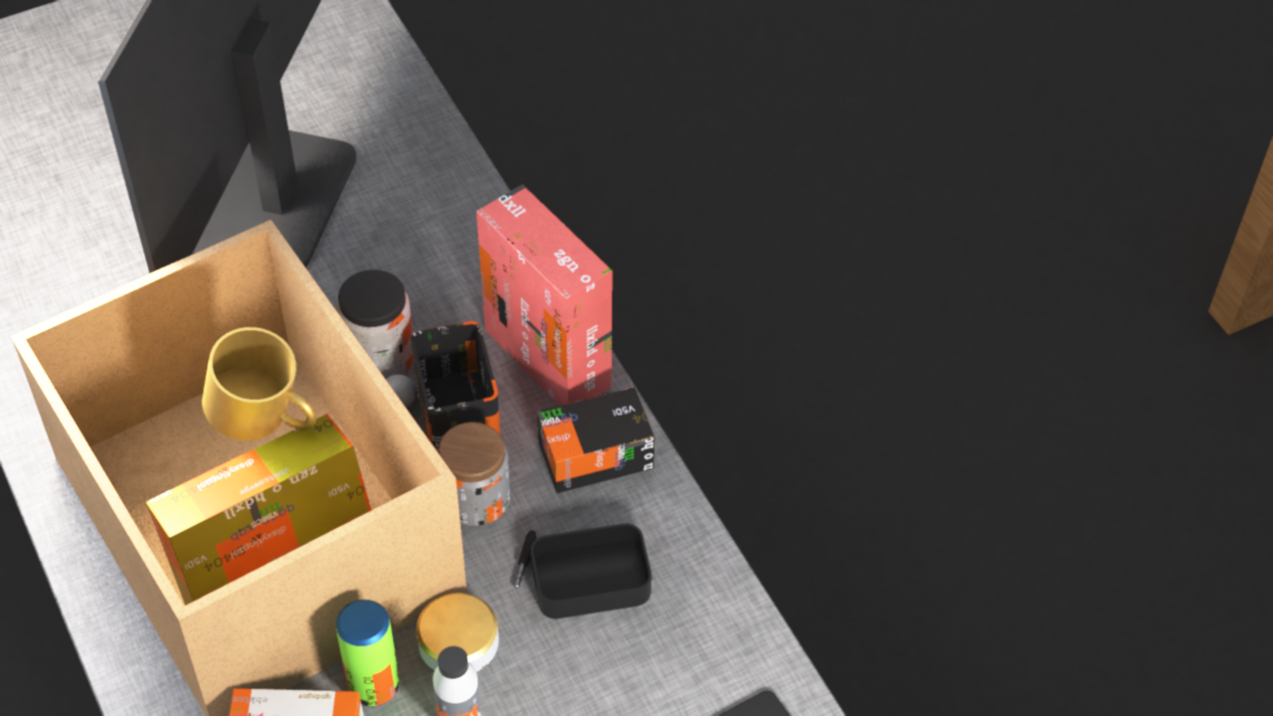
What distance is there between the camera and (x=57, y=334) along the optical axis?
2201 millimetres

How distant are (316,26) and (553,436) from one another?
778 mm

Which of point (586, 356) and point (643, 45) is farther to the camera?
point (643, 45)

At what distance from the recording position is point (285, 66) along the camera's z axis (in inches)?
100.07

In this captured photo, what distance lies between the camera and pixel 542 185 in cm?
383.3

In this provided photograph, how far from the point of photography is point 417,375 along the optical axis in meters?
2.351

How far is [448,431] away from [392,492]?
103mm

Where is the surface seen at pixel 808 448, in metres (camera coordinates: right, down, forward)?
(0.284, 0.151, 3.487)

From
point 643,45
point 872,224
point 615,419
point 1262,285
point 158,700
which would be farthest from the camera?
point 643,45

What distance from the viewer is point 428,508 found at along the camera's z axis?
209.1cm

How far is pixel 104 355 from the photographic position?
226.6 cm

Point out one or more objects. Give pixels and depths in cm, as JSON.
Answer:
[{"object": "mug", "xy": [252, 385], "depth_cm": 222.1}, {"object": "box", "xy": [259, 507], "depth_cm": 213.9}]

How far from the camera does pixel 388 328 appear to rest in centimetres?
234.6

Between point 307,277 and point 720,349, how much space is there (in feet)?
4.808

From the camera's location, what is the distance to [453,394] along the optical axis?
241.1 cm

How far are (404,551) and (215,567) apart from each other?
19.9 cm

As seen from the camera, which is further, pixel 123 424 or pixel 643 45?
pixel 643 45

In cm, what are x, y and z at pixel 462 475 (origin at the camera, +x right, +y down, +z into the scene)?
(-18.4, 12.5, 223.0)
